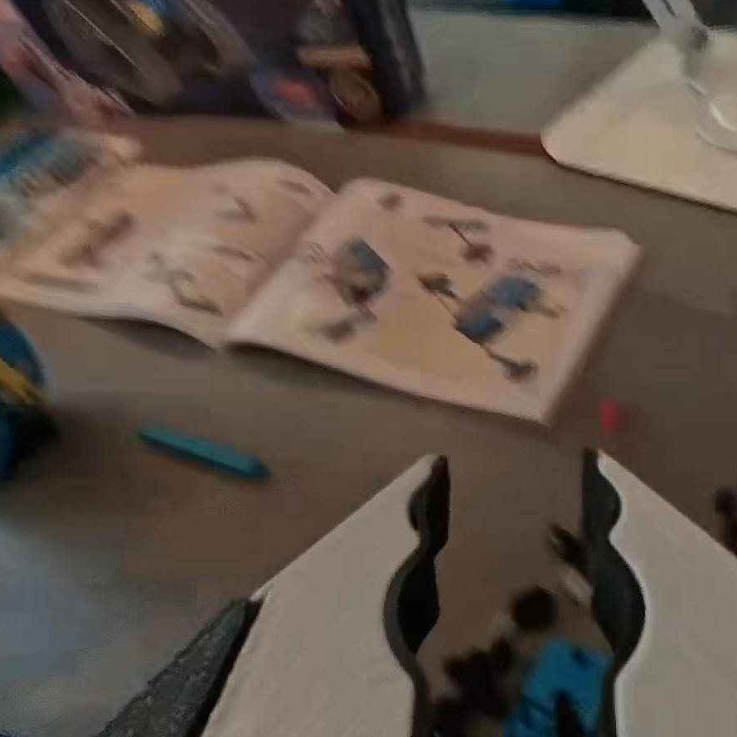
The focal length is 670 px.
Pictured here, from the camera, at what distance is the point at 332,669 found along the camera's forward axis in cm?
7.9

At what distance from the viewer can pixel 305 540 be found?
0.902ft

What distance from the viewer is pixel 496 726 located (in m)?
0.192

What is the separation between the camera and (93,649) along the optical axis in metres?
0.269

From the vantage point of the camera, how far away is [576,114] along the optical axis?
44.7 centimetres

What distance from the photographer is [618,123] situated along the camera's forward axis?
0.427m

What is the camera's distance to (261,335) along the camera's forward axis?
0.357 metres

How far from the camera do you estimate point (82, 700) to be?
0.253 metres

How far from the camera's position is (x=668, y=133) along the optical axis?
403mm
